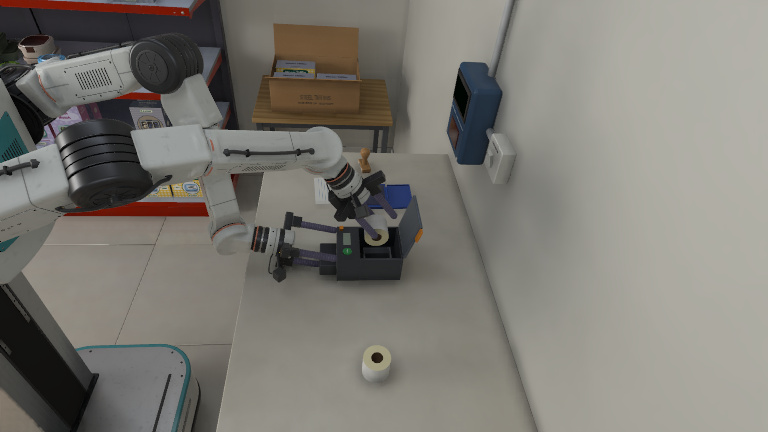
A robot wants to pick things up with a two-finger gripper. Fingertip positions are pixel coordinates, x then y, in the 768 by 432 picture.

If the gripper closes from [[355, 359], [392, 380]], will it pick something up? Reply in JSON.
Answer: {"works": true}

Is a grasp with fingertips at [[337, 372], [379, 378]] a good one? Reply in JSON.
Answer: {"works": false, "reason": "finger_hits_object"}

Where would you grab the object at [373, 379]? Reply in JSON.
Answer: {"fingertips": [[358, 363], [394, 368]]}

